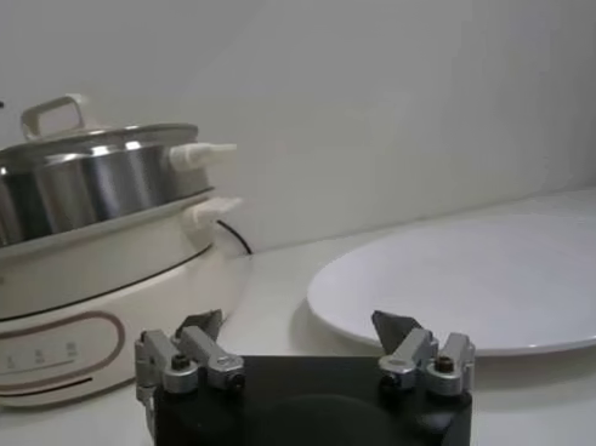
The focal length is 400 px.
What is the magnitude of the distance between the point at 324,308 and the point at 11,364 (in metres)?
0.270

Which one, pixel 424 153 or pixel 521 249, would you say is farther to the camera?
pixel 424 153

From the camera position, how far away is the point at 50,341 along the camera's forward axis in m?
0.321

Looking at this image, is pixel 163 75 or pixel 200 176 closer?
pixel 200 176

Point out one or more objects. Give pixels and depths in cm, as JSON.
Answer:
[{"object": "plate", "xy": [493, 285], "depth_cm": 37.3}, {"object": "steamer", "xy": [69, 194], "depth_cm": 31.9}]

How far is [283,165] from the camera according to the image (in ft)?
2.402

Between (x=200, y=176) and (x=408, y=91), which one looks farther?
(x=408, y=91)

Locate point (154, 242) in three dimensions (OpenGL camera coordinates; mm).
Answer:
(-132, -18, -364)

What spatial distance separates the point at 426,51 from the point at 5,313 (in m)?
0.682

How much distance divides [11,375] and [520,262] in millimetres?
481

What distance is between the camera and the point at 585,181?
2.334ft

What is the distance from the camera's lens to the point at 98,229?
327 mm

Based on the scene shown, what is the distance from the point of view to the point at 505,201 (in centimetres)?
72.7

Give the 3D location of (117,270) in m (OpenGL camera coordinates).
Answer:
(-0.157, -0.042, -0.342)

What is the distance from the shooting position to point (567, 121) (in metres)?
0.692

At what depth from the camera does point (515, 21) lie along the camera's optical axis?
66.2cm

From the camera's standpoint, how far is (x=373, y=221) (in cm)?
74.5

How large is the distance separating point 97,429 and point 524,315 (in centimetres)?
33.3
